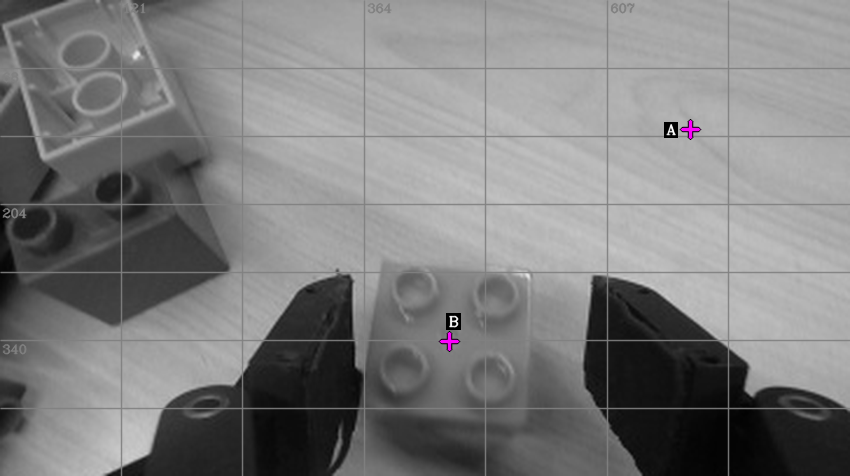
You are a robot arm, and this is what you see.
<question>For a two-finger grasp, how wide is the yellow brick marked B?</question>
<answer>33 mm</answer>
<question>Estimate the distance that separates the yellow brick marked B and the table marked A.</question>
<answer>95 mm</answer>
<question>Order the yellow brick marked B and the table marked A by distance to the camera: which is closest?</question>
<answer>the yellow brick</answer>
